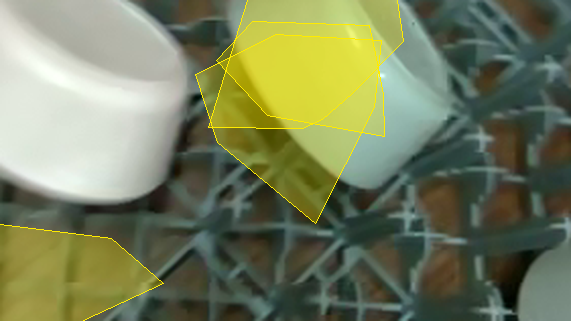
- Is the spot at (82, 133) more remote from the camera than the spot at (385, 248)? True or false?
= False
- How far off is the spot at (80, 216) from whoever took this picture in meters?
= 0.335
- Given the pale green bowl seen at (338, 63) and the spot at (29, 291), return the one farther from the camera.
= spot at (29, 291)
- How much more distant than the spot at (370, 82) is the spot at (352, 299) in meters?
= 0.088
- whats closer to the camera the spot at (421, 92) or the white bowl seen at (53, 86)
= white bowl seen at (53, 86)
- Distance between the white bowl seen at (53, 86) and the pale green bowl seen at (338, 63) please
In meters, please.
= 0.111
